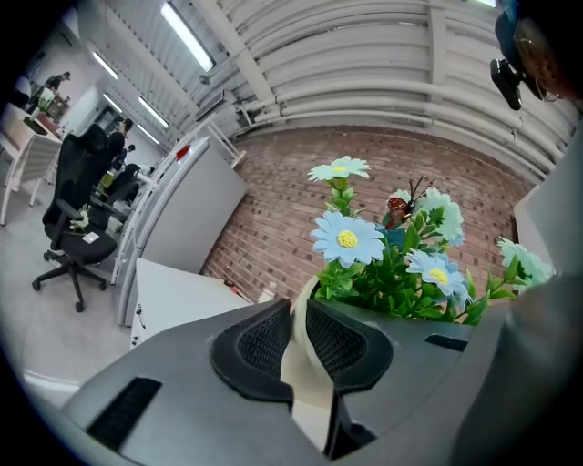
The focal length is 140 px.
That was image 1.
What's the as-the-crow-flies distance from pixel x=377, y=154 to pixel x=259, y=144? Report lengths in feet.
5 feet.
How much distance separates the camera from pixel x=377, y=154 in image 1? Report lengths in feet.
3 feet.
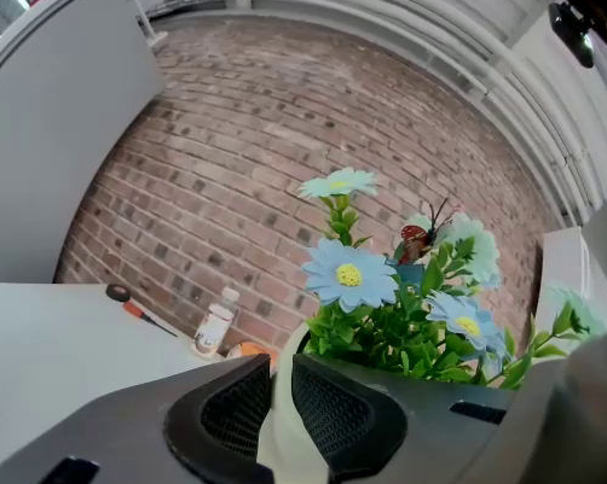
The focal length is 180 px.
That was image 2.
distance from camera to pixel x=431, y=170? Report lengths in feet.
2 feet.
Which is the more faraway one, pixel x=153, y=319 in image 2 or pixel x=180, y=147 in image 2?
Pixel x=180, y=147 in image 2.
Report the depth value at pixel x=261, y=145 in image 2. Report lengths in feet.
2 feet.
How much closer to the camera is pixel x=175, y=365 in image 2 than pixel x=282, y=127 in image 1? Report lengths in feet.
4 feet.
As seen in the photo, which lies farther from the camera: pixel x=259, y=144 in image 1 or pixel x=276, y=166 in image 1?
Pixel x=259, y=144 in image 1.
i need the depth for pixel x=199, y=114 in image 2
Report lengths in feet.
2 feet.
